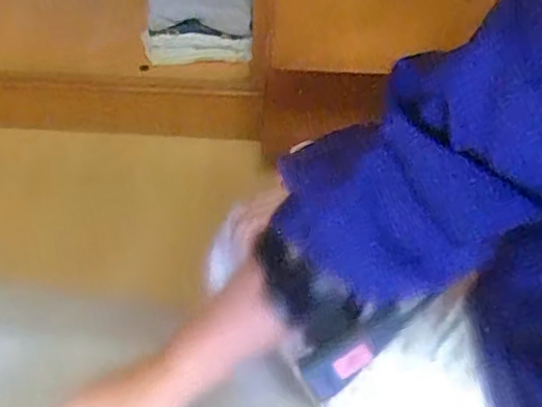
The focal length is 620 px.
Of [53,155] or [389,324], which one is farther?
[53,155]

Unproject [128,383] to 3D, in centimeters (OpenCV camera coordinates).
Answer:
(-9.3, 11.7, 40.3)

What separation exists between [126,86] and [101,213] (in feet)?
0.790

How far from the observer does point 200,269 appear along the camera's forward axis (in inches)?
46.71

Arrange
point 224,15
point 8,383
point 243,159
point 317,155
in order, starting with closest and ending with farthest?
point 317,155 → point 8,383 → point 224,15 → point 243,159

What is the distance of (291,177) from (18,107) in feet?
2.740

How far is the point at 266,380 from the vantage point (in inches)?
19.63

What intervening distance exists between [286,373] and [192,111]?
0.700m

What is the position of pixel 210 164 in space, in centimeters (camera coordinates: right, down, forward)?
(-11.4, -7.3, 116.5)

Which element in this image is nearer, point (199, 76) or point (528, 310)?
point (528, 310)

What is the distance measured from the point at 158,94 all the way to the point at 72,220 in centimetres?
27.7

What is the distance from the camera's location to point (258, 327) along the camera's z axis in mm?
377

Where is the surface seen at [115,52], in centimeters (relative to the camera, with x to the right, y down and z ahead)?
(-35.6, -34.6, 140.5)

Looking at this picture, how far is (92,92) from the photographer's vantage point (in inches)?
41.95

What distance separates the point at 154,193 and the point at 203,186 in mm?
93

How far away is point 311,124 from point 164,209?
319 millimetres

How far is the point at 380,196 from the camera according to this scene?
0.346m

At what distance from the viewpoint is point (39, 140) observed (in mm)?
1076

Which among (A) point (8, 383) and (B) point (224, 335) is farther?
(A) point (8, 383)

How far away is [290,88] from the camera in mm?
1108

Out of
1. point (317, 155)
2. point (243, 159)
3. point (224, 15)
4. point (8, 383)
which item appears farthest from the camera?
point (243, 159)

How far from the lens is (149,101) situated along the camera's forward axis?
109.1 centimetres

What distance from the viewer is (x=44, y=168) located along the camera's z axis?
1082 mm
